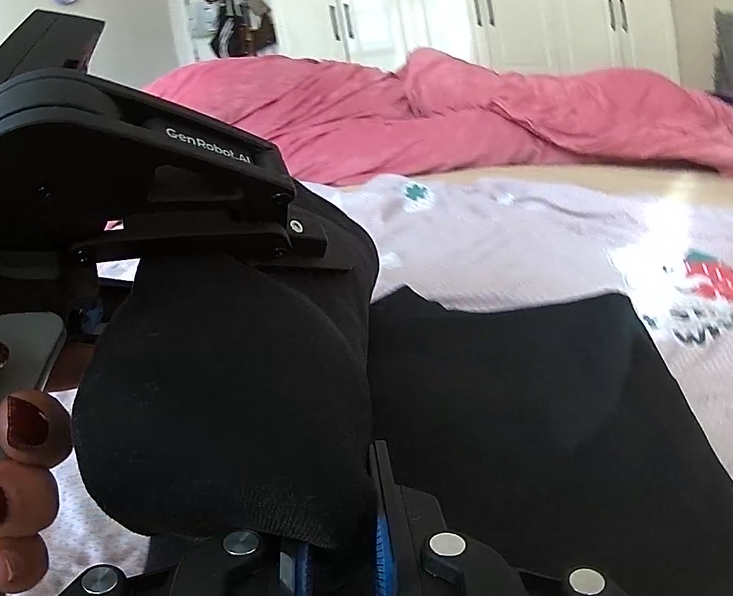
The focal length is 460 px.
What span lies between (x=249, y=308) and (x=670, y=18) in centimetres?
301.8

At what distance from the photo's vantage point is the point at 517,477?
0.526 feet

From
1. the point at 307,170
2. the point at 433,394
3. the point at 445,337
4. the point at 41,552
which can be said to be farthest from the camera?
the point at 307,170

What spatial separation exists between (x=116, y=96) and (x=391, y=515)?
9.8cm

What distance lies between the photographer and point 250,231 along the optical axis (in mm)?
113

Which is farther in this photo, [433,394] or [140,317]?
[433,394]

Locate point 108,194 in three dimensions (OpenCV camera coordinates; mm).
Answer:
(-52, -22, 80)

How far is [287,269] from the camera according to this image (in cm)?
13.0

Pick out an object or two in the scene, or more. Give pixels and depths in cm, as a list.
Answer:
- bunched pink duvet (459, 106): 99.4 cm

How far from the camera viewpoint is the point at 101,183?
0.077m

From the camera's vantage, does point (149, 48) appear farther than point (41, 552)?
Yes

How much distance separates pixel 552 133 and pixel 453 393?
0.885m

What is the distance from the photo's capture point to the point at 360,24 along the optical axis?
226.0 centimetres

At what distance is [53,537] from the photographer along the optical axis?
162 millimetres

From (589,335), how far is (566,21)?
2602 millimetres

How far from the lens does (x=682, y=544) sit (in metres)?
0.116

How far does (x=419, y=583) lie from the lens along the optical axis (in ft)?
0.217

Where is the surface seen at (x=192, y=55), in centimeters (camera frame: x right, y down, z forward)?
(-129.0, -189.2, 297.4)
